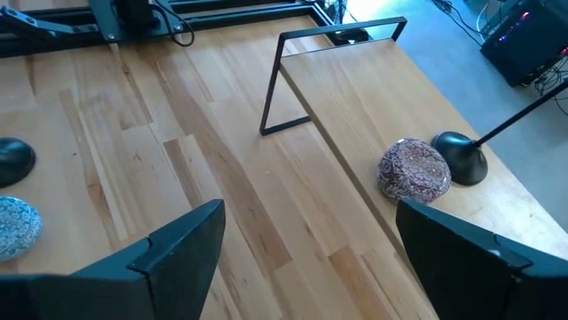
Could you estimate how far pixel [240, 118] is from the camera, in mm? approx. 467 mm
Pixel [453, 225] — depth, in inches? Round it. approx. 3 in
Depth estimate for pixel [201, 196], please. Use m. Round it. approx. 0.39 m
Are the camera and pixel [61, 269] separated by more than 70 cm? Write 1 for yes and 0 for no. 0
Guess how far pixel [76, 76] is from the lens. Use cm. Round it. approx. 43 cm
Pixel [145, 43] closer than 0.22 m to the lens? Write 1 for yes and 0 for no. 0
